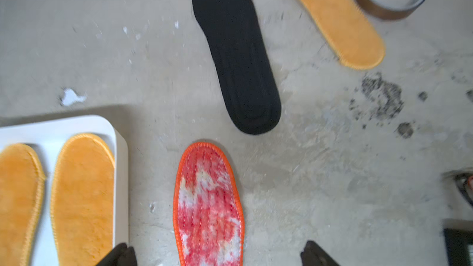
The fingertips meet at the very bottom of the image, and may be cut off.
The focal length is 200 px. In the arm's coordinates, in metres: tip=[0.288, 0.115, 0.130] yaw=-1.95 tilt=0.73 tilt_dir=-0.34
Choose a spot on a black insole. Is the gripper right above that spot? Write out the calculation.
Black insole: at (223, 5)
Going straight down, the gripper lands at: (220, 224)
Gap right in the image ≈ 0.006 m
Gap up in the image ≈ 0.258 m
Image right, in the arm's axes = (cos(yaw), sin(yaw)) = (cos(-1.95), sin(-1.95)) = (-0.370, -0.929)
Image up, in the arm's axes = (-sin(yaw), cos(yaw)) = (0.929, -0.370)
Move = gap right · image right + gap up · image up = 0.006 · (-0.370, -0.929) + 0.258 · (0.929, -0.370) = (0.237, -0.101) m
New position = tip + move = (0.288, 0.115) + (0.237, -0.101) = (0.525, 0.014) m
Distance to move = √(0.237² + (-0.101)²) = 0.258 m
Lined up (within 0.02 m)? 0.258 ≥ 0.02, so no
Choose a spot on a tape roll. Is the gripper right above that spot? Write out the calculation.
Tape roll: at (373, 7)
Going straight down, the gripper lands at: (220, 224)
Gap right in the image ≈ 0.200 m
Gap up in the image ≈ 0.247 m
Image right, in the arm's axes = (cos(yaw), sin(yaw)) = (cos(-1.95), sin(-1.95)) = (-0.370, -0.929)
Image up, in the arm's axes = (-sin(yaw), cos(yaw)) = (0.929, -0.370)
Move = gap right · image right + gap up · image up = 0.200 · (-0.370, -0.929) + 0.247 · (0.929, -0.370) = (0.155, -0.277) m
New position = tip + move = (0.288, 0.115) + (0.155, -0.277) = (0.443, -0.162) m
Distance to move = √(0.155² + (-0.277)²) = 0.317 m
Lined up (within 0.02 m)? 0.317 ≥ 0.02, so no
